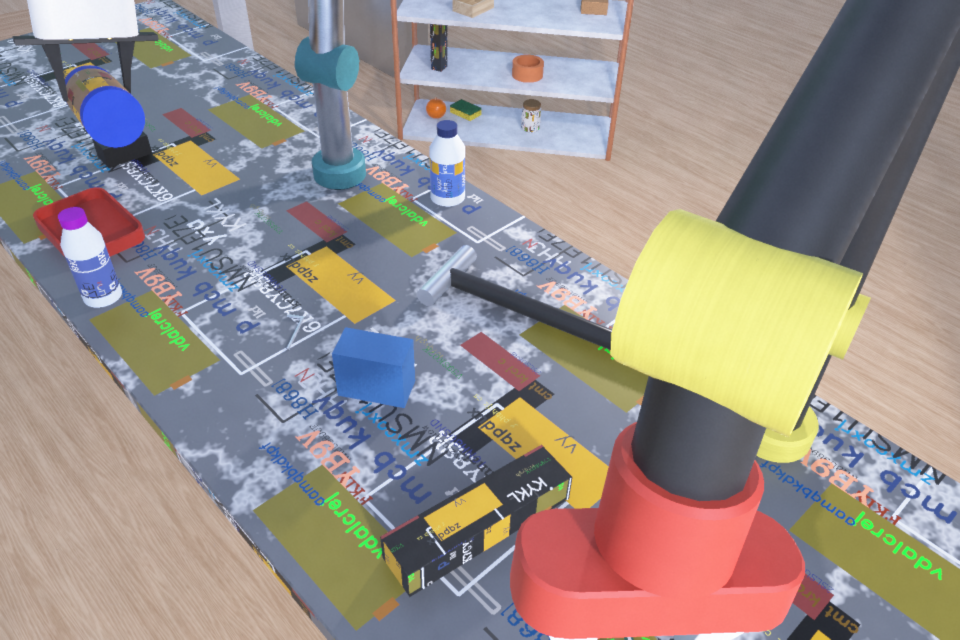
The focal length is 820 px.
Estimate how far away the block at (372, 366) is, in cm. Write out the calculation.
Real size: about 9.4 cm
Endpoints: (333, 360), (414, 374)
Apparent size = sqrt((414 - 333)^2 + (374 - 360)^2) = 82 px
Depth = focal length * real size / apparent size = 820 * 9.4 / 82 = 94.0 cm
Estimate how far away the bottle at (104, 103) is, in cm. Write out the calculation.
Real size: about 5.0 cm
Endpoints: (83, 125), (122, 86)
Apparent size = sqrt((122 - 83)^2 + (125 - 86)^2) = 55 px
Depth = focal length * real size / apparent size = 820 * 5.0 / 55 = 74.5 cm
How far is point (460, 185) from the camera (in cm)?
122.7
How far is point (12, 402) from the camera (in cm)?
188.1
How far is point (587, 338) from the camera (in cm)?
101.7
